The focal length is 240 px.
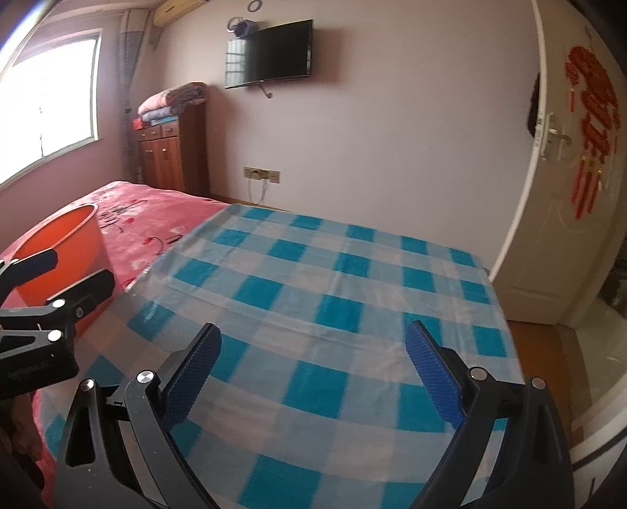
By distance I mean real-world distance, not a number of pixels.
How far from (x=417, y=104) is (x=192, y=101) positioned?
168.6cm

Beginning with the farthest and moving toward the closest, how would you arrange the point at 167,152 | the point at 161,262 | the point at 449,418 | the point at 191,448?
the point at 167,152, the point at 161,262, the point at 191,448, the point at 449,418

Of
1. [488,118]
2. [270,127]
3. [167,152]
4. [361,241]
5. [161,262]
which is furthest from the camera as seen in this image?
[167,152]

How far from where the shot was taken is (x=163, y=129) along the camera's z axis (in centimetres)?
159.0

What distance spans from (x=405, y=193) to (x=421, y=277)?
3.721 feet

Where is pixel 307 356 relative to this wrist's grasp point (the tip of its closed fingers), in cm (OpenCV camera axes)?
(-1.0, 6.9, 12.0)

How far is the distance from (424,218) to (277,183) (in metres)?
1.075

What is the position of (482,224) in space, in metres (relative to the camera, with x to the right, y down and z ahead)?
(1.021, -0.211, 1.216)

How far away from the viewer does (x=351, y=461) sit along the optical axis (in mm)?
154

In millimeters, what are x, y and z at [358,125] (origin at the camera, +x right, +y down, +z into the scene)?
(254, -799, 1274)

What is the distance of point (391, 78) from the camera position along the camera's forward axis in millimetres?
1031

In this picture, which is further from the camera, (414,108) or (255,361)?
(414,108)

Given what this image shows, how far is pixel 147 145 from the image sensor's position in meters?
1.794

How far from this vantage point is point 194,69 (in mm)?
1474

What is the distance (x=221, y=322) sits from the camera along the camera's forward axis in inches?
10.77

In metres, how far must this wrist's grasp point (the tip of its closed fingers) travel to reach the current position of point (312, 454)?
0.137

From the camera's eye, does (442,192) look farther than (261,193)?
No

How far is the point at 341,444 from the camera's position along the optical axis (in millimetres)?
169

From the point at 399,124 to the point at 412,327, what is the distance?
4.581 feet

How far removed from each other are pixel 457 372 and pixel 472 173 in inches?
56.54

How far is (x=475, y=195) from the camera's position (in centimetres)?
115.6

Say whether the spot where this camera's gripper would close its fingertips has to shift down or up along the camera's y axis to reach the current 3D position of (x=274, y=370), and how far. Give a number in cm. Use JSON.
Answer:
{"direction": "down", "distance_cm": 7.9}

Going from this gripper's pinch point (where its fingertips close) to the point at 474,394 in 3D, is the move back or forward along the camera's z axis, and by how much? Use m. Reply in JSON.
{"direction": "back", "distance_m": 0.072}

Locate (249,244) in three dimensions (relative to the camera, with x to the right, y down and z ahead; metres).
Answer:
(-0.119, -0.026, 0.418)

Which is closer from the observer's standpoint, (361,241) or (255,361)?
(255,361)

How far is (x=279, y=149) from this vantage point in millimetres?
1587

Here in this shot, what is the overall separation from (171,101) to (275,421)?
2.073 m
